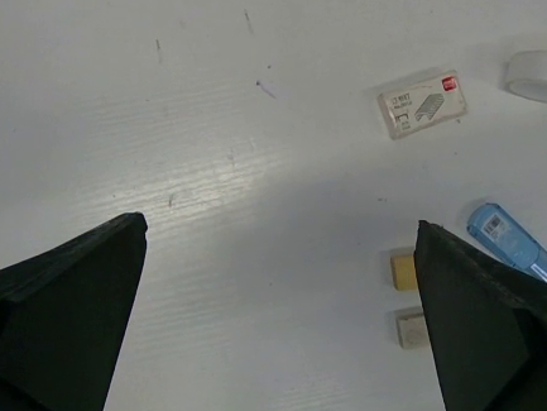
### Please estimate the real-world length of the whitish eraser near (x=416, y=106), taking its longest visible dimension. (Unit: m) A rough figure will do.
0.05 m

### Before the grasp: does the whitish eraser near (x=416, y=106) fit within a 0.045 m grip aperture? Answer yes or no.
yes

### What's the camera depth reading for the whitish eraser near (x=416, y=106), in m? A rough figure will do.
0.33 m

